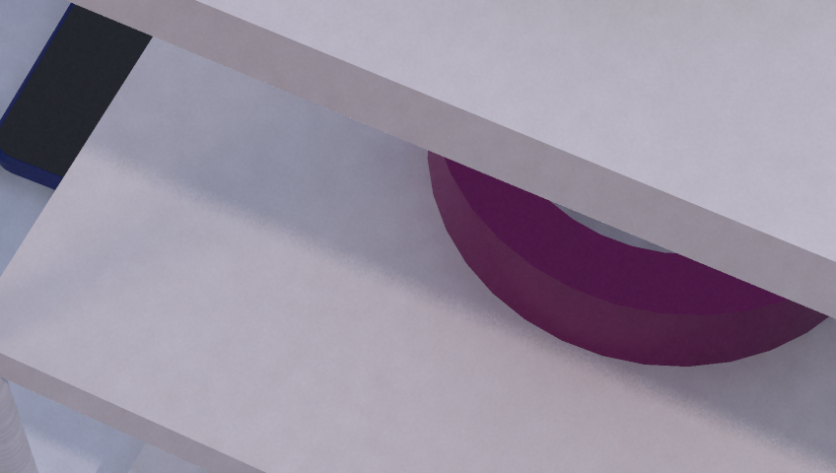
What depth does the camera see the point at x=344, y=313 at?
about 0.453 m
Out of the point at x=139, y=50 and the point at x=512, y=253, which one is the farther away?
the point at x=139, y=50
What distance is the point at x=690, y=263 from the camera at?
about 0.434 m
